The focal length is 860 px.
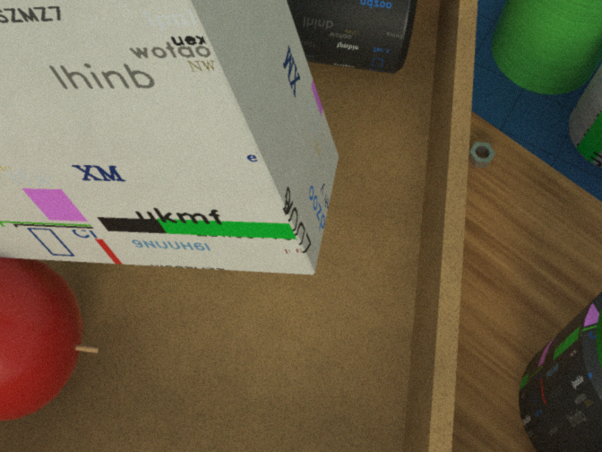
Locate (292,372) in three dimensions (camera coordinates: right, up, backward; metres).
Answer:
(-0.004, -0.074, -0.433)

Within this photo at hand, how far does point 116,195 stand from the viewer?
12.43 inches

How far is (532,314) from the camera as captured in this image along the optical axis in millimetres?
456

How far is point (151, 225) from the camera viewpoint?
33.1cm

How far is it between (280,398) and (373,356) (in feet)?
0.171

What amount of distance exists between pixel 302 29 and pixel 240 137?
20.9 cm

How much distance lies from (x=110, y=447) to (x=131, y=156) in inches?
7.12

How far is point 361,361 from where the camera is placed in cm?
43.7

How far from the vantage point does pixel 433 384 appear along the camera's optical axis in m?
0.360

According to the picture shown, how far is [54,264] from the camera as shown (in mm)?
451

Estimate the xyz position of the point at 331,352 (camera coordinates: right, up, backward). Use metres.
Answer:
(0.015, -0.064, -0.438)

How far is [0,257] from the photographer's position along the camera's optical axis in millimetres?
383

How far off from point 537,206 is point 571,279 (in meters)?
0.046

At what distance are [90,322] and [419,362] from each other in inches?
6.60

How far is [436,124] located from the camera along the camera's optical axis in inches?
18.45

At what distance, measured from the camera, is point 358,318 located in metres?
0.447

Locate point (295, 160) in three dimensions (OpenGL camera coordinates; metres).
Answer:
(-0.002, 0.024, -0.311)
